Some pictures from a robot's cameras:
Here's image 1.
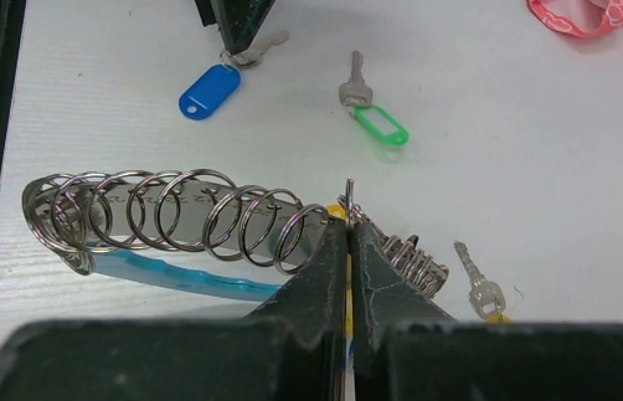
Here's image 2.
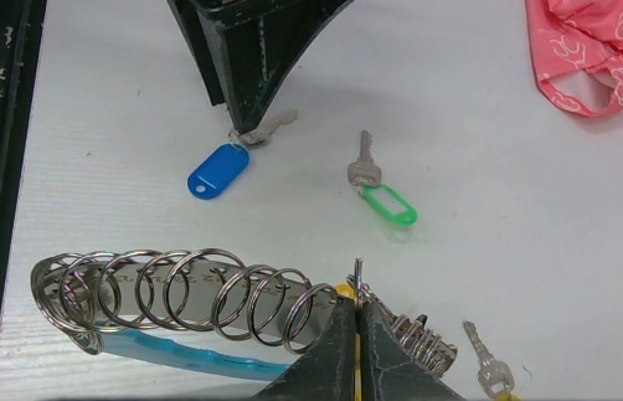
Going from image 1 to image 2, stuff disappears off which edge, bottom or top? bottom
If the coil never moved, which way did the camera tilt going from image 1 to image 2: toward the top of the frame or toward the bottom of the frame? toward the top of the frame
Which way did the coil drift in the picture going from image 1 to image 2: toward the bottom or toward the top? toward the bottom
